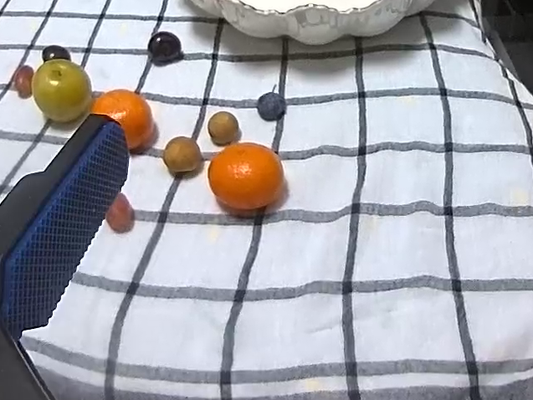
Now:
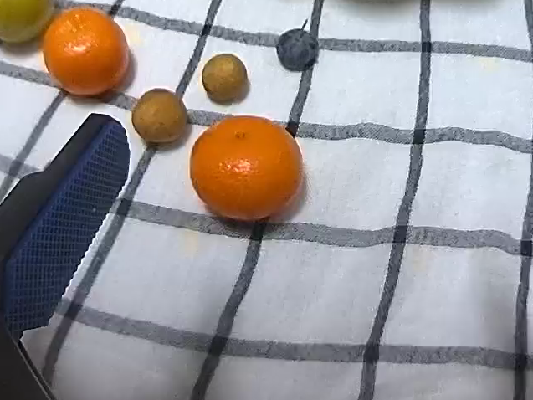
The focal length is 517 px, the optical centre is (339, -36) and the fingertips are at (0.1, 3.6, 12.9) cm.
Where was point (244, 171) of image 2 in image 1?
[244, 172]
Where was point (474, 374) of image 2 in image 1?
[423, 294]
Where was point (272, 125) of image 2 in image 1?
[260, 146]
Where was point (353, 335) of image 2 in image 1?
[332, 277]
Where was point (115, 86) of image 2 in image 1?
[145, 142]
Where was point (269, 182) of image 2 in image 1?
[262, 176]
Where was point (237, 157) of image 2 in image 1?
[239, 164]
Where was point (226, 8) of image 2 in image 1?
[217, 86]
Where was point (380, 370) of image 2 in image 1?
[354, 298]
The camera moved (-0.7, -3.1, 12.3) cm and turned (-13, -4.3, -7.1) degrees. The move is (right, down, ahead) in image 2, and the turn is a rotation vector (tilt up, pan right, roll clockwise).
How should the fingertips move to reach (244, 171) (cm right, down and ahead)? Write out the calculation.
Same point in image 1: (244, 172)
Lens distortion: large, but it has little effect on this depth
Without the rotation = (244, 172) rotated by (13, 4.3, 7.1) degrees = (272, 34)
Disparity in y = 34 - 171 = -137 px
Pixels from centre = 34 - (-36) = 70 px
Depth = (focal length * move down - pixels from centre * move ahead) / disparity = (517 * (-3.1) - 70 * 12.3) / (-137) = (-1602.7 - 861) / (-137) = -2463.7 / (-137) = 18.0 cm
Right of the camera: about -3.5 cm
Down from the camera: about 7.7 cm
Offset = (right, down, depth) - fingertips = (-3.5, 7.7, 18.0) - (0.1, 3.6, 12.9) = (-3.6, 4.1, 5.1) cm
Between the fingers? no
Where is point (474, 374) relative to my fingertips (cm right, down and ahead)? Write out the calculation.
Same point in image 1: (423, 294)
Lens distortion: too large to triangulate
Estimated depth: about 15.1 cm
Right of the camera: about 5.4 cm
Down from the camera: about 16.2 cm
Offset = (right, down, depth) - fingertips = (5.4, 16.2, 15.1) - (0.1, 3.6, 12.9) = (5.3, 12.6, 2.2) cm
Between the fingers? no
